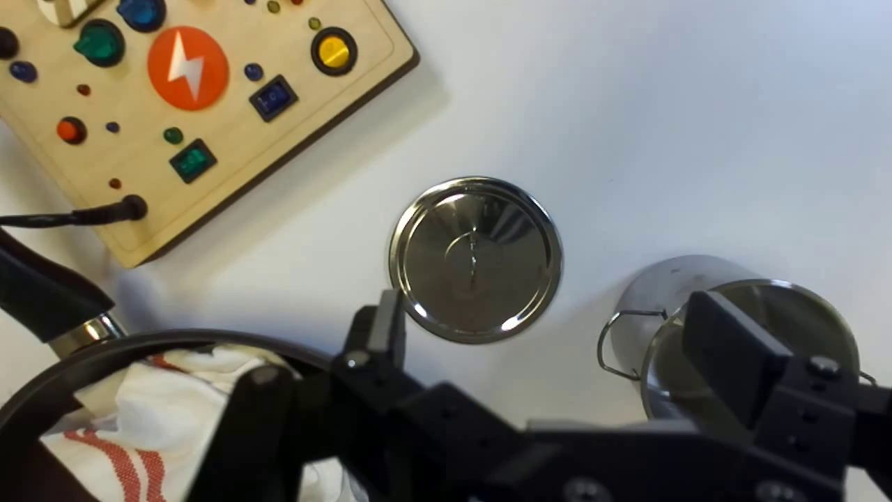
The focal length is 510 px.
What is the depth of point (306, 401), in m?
0.107
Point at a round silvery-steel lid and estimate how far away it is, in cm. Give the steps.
Position in the image: (475, 245)
Opposite edges: (435, 186), (517, 333)
Apparent span = √((517 - 435)² + (333 - 186)²) = 168 px
Physical span ≈ 9.8 cm
Depth = focal length · physical span / apparent span = 510 · 9.8 / 168 = 29.8 cm
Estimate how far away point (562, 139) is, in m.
0.280
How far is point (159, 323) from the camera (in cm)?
31.8
